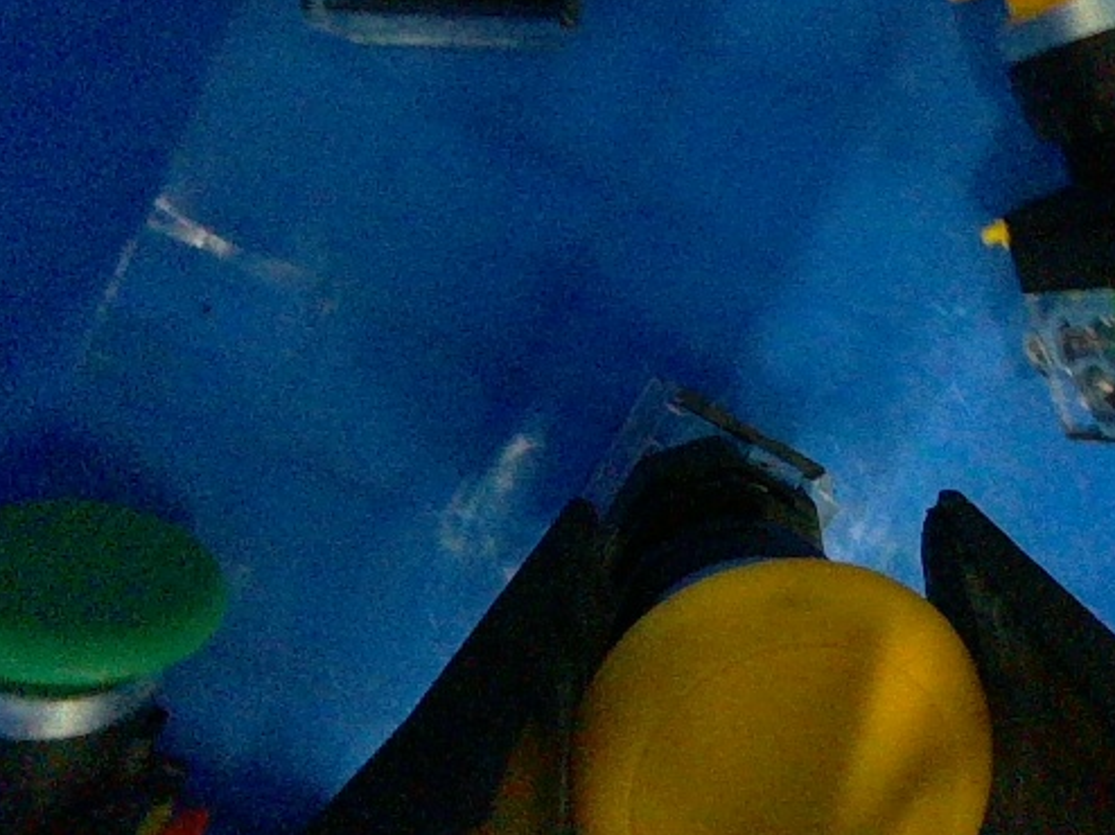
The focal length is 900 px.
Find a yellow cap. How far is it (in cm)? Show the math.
Location: (791, 707)
Opposite edges: (583, 707), (985, 707)
Apparent span = 985 − 583 = 402 px
Physical span ≈ 3.4 cm
Distance = focal length × physical span / apparent span = 900 × 3.4 / 402 = 7.6 cm
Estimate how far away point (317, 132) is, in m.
0.134
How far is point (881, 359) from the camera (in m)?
0.149
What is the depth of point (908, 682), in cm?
7.3
